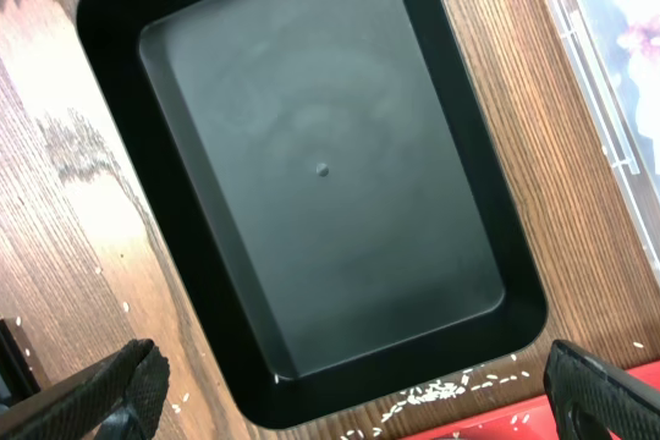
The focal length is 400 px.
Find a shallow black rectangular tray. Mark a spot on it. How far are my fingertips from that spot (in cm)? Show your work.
Where the fingertips would meet: at (352, 361), depth ≈ 9.5 cm
Shallow black rectangular tray: at (295, 104), depth ≈ 25.2 cm
Ahead = object depth - fingertip depth = 25.2 - 9.5 = 15.7 cm
Right of the fingertips ≈ -3.8 cm
Down from the fingertips ≈ -10.8 cm
Total distance = sqrt(ahead^2 + right^2 + down^2) = sqrt(15.7^2 + (-3.8)^2 + (-10.8)^2) = 19.4 cm
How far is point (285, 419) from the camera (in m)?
0.237
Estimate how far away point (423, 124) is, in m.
0.250
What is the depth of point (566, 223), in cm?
25.4
